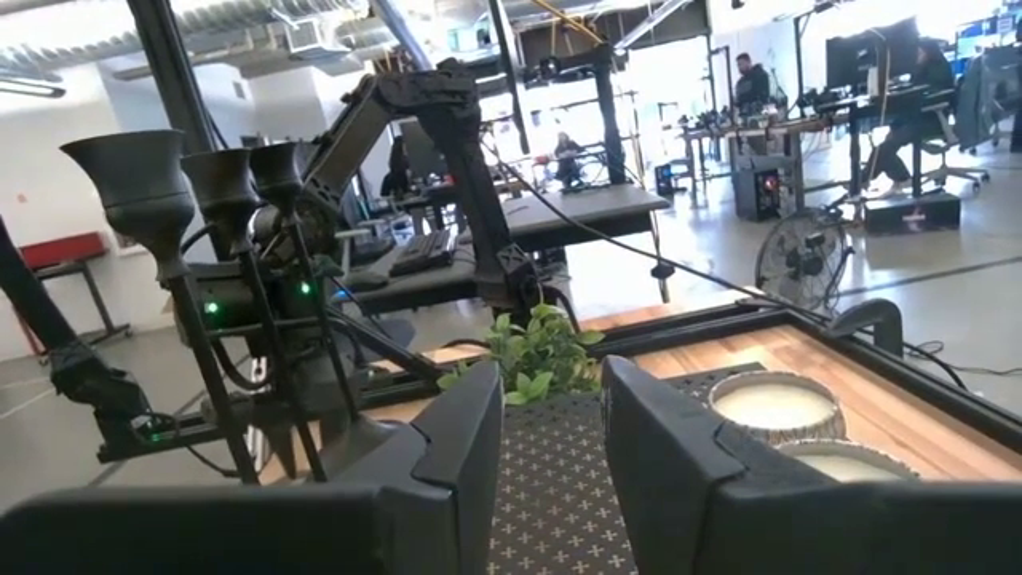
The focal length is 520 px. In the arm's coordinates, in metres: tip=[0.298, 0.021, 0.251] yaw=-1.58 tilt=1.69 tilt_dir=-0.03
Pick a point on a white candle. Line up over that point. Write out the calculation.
White candle: pixel (772, 406)
Where the gripper would land: below the picture
Offset right in the picture ≈ 0.108 m
Offset up in the picture ≈ 0.138 m
Picture right, in the arm's axes = (cos(yaw), sin(yaw)) = (cos(-1.58), sin(-1.58)) = (-0.009, -1.000)
Picture up, in the arm's axes = (-sin(yaw), cos(yaw)) = (1.000, -0.009)
Move = offset right × picture right + offset up × picture up = 0.108 × (-0.009, -1.000) + 0.138 × (1.000, -0.009) = (0.137, -0.109) m
Target = tip + move = (0.298, 0.021) + (0.137, -0.109) = (0.435, -0.088) m
Length of the move = √(0.137² + (-0.109)²) = 0.175 m
Lined up already (within 0.02 m)? 0.175 ≥ 0.02, so no
